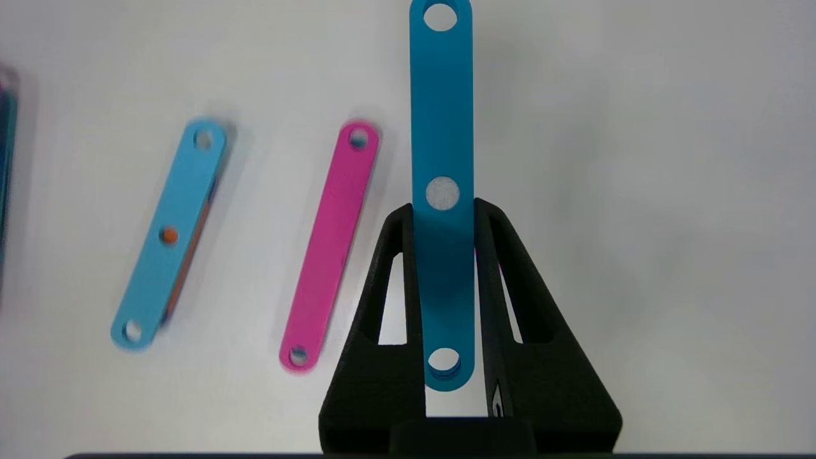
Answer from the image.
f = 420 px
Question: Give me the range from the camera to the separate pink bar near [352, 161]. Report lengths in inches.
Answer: 7.9 in

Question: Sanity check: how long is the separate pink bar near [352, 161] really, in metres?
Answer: 0.128 m

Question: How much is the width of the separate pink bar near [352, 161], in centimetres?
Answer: 1.9 cm

